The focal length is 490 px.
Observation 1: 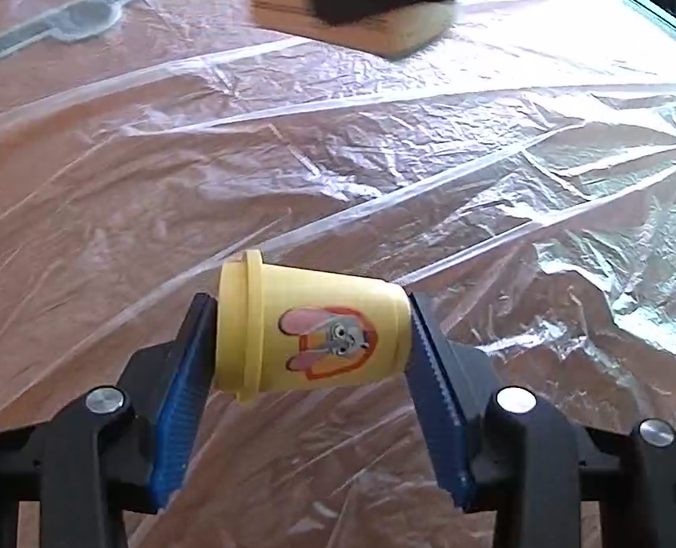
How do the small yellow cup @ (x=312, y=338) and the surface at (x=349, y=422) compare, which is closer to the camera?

The small yellow cup @ (x=312, y=338)

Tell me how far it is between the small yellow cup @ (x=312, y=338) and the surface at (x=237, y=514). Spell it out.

Six centimetres

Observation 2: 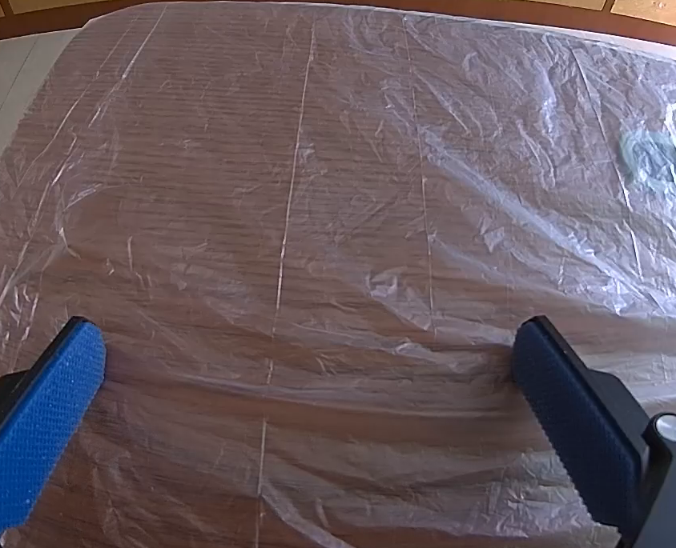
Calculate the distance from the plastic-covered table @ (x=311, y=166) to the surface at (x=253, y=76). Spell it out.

Four centimetres

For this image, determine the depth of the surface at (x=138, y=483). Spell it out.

Nine centimetres

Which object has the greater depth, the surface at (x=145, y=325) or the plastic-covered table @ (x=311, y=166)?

The plastic-covered table @ (x=311, y=166)

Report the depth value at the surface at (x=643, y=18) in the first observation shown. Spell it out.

Thirty centimetres

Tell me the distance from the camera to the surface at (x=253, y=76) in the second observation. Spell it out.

Fourteen centimetres

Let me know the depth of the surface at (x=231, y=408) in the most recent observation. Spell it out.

Ten centimetres

